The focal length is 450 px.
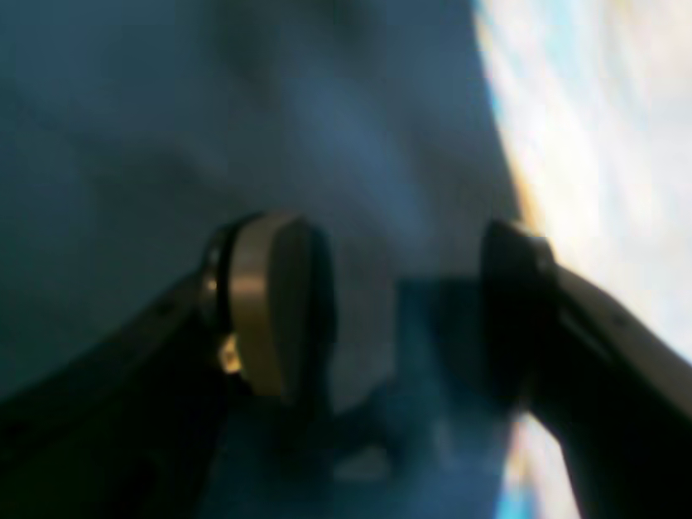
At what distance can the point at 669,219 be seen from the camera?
0.123m

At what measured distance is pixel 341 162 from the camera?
0.133 metres

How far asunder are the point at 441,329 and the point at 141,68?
0.116 meters

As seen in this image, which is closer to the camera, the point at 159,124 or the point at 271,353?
the point at 271,353

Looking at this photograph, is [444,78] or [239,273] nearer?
[239,273]

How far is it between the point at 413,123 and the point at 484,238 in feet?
0.129

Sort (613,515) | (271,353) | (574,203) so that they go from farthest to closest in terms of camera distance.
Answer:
1. (574,203)
2. (271,353)
3. (613,515)

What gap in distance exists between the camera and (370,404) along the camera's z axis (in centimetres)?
13.3

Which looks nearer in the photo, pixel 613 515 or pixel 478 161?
pixel 613 515

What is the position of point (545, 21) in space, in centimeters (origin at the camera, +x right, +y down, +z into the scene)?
(5.8, -6.9, 12.8)

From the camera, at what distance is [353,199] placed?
13.3 centimetres

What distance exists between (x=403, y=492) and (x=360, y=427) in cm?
2.3

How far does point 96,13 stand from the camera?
0.139 meters

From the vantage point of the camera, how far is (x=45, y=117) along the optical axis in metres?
0.141

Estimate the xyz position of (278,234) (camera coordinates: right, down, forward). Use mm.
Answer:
(-13, -5, 93)

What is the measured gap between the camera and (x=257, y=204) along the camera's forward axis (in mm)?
136

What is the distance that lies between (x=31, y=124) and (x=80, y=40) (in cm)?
2.8

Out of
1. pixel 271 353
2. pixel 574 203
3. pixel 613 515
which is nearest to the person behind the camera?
pixel 613 515

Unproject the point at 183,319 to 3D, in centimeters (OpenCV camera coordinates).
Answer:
(-2.8, 1.1, 8.1)

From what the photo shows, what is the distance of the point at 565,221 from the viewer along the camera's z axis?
0.414 ft

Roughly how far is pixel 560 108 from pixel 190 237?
114mm

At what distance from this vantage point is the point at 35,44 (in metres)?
0.141

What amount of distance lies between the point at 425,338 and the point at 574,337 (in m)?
0.060
